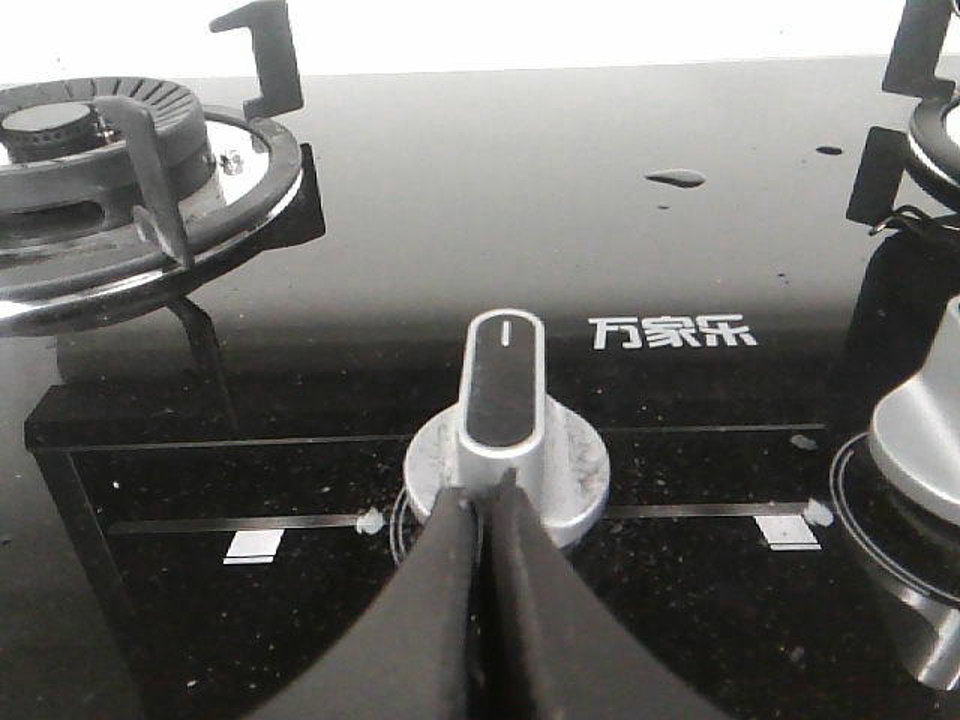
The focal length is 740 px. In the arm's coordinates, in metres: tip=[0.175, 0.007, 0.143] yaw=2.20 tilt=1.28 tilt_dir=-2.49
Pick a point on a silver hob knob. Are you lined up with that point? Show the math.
Silver hob knob: at (509, 428)
Going straight down, the gripper lands at: (481, 666)
Offset right in the image: about 0.005 m
Offset up in the image: about 0.021 m
Image right, in the arm's axes = (cos(yaw), sin(yaw)) = (cos(2.20), sin(2.20)) = (-0.589, 0.808)
Image up, in the arm's axes = (-sin(yaw), cos(yaw)) = (-0.808, -0.589)
Move = offset right * image right + offset up * image up = 0.005 * (-0.589, 0.808) + 0.021 * (-0.808, -0.589) = (-0.020, -0.008) m
Target = tip + move = (0.175, 0.007) + (-0.020, -0.008) = (0.155, -0.001) m
Length of the move = sqrt((-0.020)^2 + (-0.008)^2) = 0.022 m
Lined up (within 0.02 m)? 0.022 >= 0.02, so no
